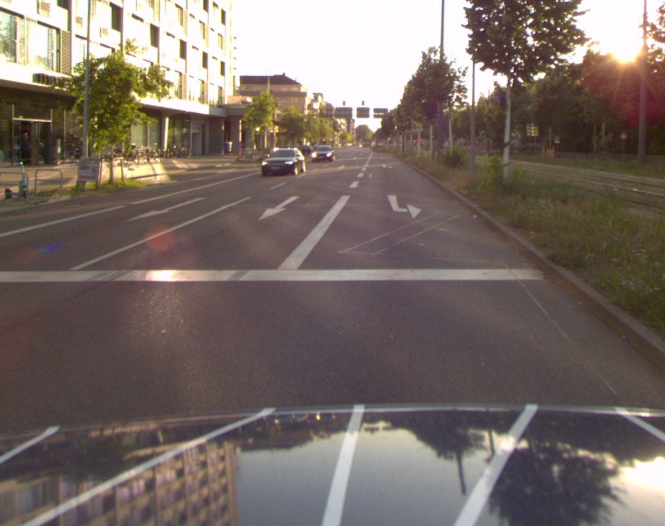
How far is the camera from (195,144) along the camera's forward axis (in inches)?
2226

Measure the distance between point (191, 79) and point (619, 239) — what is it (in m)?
45.2

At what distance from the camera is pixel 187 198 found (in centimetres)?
1705

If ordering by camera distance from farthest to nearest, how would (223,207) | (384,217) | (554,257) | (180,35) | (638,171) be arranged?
(180,35), (638,171), (223,207), (384,217), (554,257)

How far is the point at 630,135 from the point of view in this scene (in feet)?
163

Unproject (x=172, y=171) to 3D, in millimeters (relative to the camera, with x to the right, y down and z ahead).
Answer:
(-9050, -5261, 28967)

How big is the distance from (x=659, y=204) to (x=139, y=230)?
1225 centimetres

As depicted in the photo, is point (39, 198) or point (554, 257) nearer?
point (554, 257)

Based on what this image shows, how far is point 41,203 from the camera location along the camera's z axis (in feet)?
51.1

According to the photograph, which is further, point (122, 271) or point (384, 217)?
point (384, 217)

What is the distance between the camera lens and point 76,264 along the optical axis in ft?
26.4

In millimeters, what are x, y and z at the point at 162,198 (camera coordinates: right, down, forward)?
(-5668, -2223, 17300)

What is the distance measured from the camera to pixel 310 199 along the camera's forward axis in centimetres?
1578

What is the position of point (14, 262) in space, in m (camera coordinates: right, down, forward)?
(-4.88, -0.08, 8.32)

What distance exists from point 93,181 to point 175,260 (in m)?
12.6

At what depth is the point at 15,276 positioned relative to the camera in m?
7.41

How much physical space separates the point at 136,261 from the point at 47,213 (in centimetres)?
793

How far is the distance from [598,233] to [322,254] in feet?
13.7

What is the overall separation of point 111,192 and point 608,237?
54.9ft

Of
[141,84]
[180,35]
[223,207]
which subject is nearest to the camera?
[223,207]

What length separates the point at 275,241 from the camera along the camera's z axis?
918cm

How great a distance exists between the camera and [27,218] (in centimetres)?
1345
